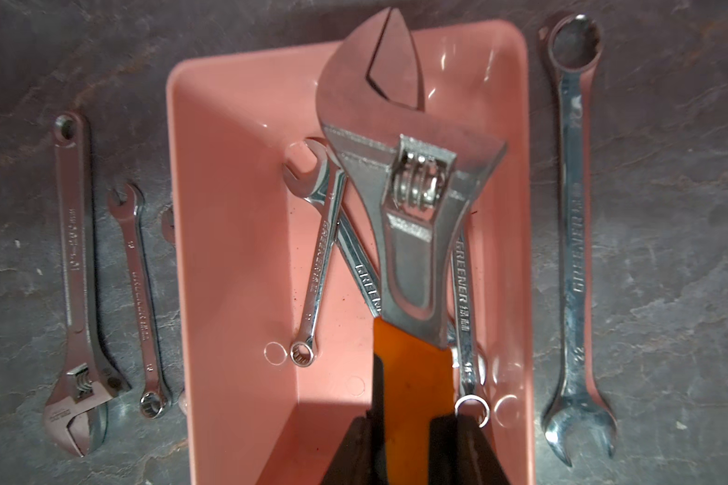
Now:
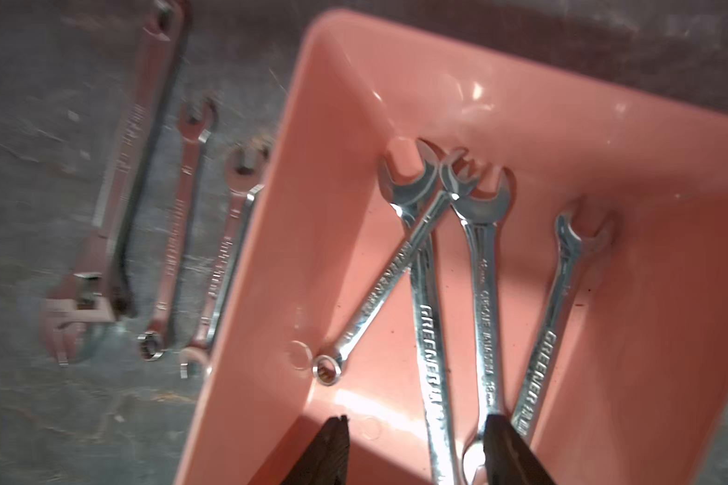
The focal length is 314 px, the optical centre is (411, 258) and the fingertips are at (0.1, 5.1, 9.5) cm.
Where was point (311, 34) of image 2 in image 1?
[168, 88]
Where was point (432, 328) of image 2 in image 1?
[371, 281]
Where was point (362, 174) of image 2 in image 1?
[273, 184]
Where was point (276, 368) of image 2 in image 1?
[259, 373]
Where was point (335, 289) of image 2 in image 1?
[287, 287]
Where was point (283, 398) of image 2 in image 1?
[275, 396]
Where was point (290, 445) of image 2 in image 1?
[294, 428]
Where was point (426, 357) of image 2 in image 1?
[375, 305]
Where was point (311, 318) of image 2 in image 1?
[274, 318]
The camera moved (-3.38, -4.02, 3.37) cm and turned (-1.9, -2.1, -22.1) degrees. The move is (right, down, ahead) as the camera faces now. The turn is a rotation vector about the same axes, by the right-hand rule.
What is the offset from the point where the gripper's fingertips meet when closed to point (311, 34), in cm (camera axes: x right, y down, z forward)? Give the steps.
In image 1: (168, 88)
Lens distortion: small, but non-square pixels can throw off triangulation
Depth by eye ≈ 11.0 cm
Right of the camera ≈ -3.5 cm
Down from the camera ≈ -7.3 cm
From the fingertips = (right, down, depth) - fingertips = (-3.5, -7.3, 11.0) - (0.1, 5.1, 9.5) = (-3.6, -12.4, 1.5) cm
Is that point where the fingertips would close? no
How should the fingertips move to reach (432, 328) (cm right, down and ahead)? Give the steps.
In image 1: (371, 281)
Lens distortion: small
Without the rotation = (371, 281) rotated by (1.9, 2.1, 22.1) degrees = (379, 256)
Parallax in y = 256 - 328 = -72 px
Pixels from centre = 256 - 258 = -2 px
Depth = (focal length · move down - pixels from centre · move ahead) / parallax = (314 · (-4.02) - (-2) · 3.37) / (-72) = (-1262.28 - (-6.74)) / (-72) = -1255.54 / (-72) = 17.4 cm
Right of the camera ≈ 1.2 cm
Down from the camera ≈ 3.7 cm
From the fingertips = (right, down, depth) - fingertips = (1.2, 3.7, 17.4) - (0.1, 5.1, 9.5) = (1.1, -1.4, 7.9) cm
Is that point where the fingertips would close? no
